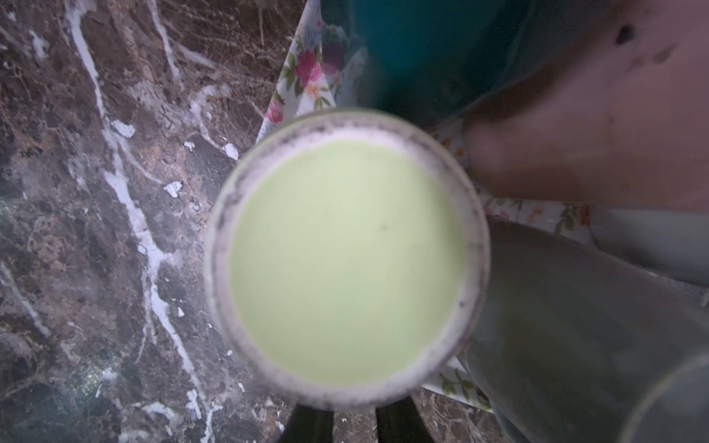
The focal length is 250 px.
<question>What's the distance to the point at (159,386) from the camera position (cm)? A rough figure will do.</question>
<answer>17</answer>
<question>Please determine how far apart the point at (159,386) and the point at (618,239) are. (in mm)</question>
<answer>299</answer>
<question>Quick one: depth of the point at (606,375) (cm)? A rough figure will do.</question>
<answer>7</answer>
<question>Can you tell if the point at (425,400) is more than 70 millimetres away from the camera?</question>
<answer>Yes.</answer>
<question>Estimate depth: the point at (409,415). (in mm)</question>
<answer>64</answer>
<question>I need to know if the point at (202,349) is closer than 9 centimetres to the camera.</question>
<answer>No.</answer>
